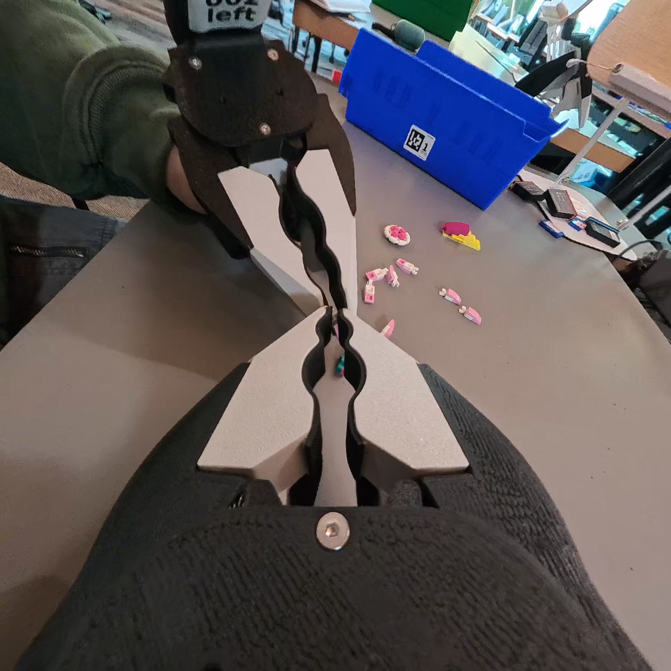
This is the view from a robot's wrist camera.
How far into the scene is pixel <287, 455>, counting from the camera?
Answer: 6.7 centimetres
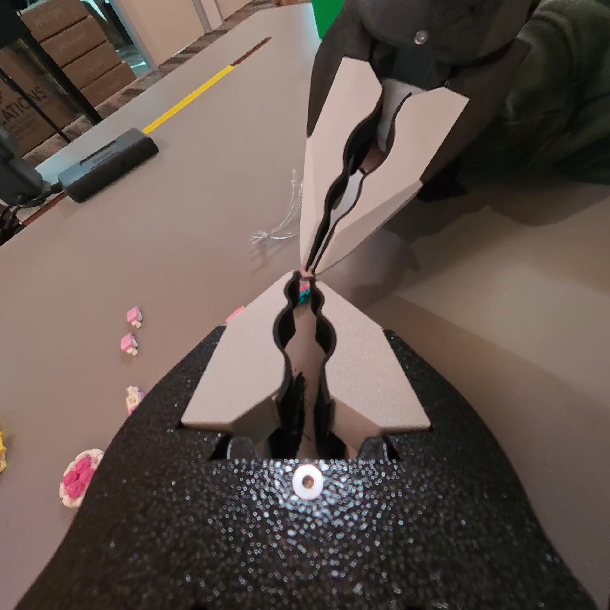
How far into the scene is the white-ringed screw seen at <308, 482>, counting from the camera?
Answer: 5.2 centimetres
